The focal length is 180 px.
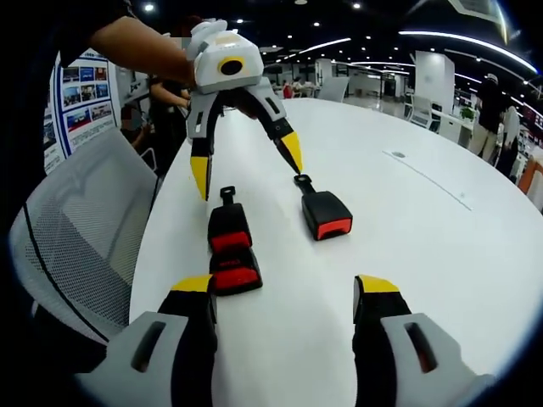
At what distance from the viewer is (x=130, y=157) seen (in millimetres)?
328

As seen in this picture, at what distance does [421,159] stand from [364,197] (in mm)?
321

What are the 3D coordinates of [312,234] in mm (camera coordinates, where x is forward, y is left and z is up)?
(224, -45, -45)

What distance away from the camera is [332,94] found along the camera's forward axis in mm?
1412

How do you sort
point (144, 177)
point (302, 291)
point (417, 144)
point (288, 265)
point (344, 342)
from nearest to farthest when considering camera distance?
point (344, 342) → point (302, 291) → point (288, 265) → point (144, 177) → point (417, 144)

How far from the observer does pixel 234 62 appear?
0.14 metres

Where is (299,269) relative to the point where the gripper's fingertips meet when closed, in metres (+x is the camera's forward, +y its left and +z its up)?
(0.063, -0.021, -0.016)

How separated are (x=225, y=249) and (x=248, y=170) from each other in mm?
237

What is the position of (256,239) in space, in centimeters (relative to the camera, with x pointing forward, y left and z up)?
(23.1, 2.7, -5.3)

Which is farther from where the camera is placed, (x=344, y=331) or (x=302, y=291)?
(x=302, y=291)

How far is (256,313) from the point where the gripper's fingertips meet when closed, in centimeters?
6.0

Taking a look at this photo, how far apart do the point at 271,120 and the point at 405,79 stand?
257.44 inches

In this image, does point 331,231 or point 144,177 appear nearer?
point 331,231

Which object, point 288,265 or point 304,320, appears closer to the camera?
point 304,320

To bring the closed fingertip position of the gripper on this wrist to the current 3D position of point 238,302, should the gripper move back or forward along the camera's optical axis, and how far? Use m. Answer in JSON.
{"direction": "forward", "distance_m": 0.034}

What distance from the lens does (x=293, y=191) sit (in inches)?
12.39

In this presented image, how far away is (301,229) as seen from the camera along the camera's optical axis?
0.785 ft

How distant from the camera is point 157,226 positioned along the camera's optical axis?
0.26 metres

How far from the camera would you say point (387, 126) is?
0.69 meters

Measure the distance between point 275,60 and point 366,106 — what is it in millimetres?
3769

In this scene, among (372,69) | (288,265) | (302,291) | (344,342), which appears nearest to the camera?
(344,342)

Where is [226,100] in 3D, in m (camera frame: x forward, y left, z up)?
(0.205, 0.067, 0.130)

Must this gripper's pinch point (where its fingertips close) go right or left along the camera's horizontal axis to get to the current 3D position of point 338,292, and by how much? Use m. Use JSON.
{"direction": "right", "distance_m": 0.059}

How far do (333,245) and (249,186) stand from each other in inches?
7.66

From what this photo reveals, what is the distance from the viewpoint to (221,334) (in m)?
0.13

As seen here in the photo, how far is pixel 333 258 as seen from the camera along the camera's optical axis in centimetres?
19.6

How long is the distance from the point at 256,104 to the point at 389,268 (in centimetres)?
25.6
